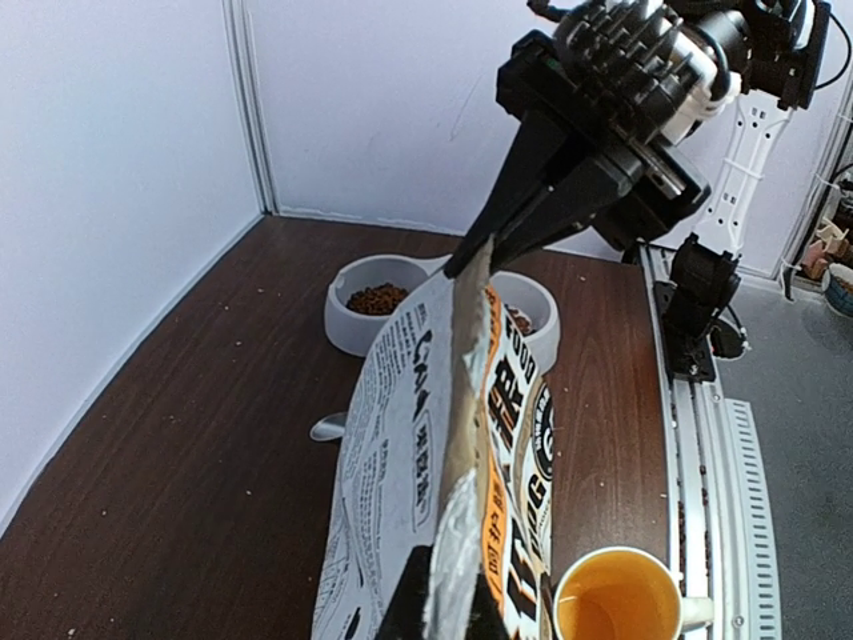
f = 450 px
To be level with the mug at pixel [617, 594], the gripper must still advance 120 millimeters.
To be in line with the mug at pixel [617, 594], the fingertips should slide 138 millimeters right.
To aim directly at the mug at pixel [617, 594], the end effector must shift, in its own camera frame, down.
